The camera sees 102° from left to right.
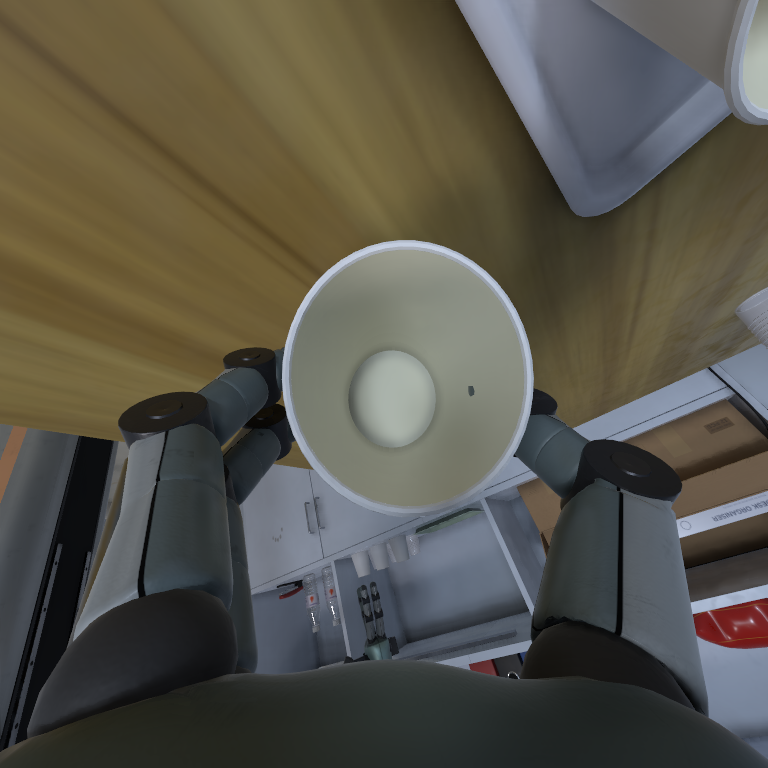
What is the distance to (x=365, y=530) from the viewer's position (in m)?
1.266

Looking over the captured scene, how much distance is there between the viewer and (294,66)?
0.107 meters

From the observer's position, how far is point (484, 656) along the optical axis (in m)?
0.925

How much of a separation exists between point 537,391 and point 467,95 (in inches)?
4.95

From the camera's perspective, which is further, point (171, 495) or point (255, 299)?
point (255, 299)

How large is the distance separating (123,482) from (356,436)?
9.4 cm

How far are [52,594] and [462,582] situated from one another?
1361 millimetres

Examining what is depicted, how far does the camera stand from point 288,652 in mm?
1493

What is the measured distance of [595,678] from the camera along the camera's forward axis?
40 mm

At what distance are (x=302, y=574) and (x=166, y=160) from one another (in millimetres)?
1611

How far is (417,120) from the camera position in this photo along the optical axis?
0.428 feet

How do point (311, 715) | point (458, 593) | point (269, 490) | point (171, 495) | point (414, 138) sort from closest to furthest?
point (311, 715) < point (171, 495) < point (414, 138) < point (458, 593) < point (269, 490)

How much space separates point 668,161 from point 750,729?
5.147 feet

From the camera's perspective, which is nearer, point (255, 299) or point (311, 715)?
point (311, 715)

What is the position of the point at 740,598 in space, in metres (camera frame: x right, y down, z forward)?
(0.818, 0.492, 0.709)

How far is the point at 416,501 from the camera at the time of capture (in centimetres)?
8.6

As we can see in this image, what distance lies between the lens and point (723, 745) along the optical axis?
0.029m

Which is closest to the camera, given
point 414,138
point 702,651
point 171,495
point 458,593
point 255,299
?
point 171,495

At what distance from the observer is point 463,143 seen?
143 millimetres

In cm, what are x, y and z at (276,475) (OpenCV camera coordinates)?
(-57.3, 48.8, 164.8)

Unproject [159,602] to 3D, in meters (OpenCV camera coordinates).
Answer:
(-0.027, 0.026, 0.037)

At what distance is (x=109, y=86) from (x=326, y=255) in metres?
0.093

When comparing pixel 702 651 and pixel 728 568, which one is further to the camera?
pixel 702 651
